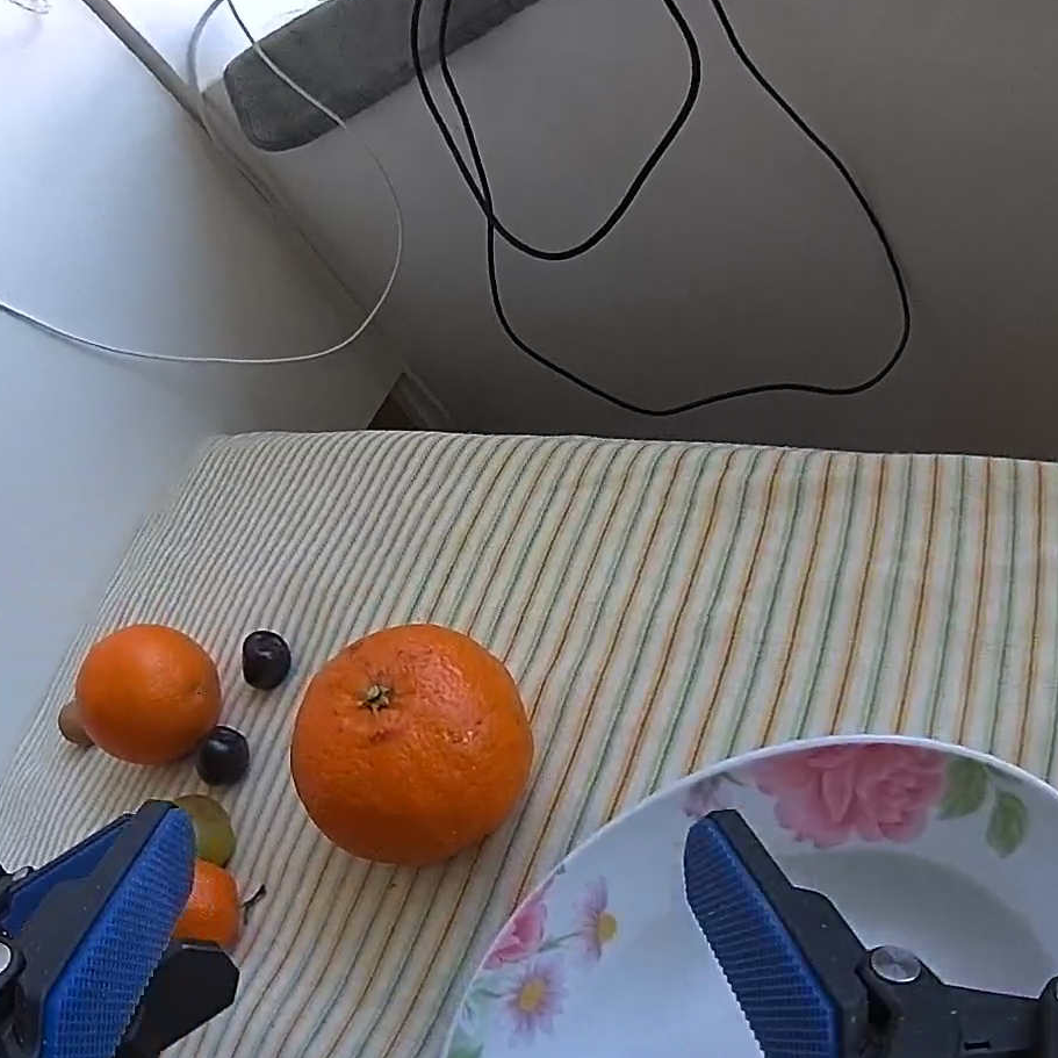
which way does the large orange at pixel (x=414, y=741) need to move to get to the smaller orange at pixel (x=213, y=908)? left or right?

left

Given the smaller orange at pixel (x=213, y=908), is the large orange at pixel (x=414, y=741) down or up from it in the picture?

up

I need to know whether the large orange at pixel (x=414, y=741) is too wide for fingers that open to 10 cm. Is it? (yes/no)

no

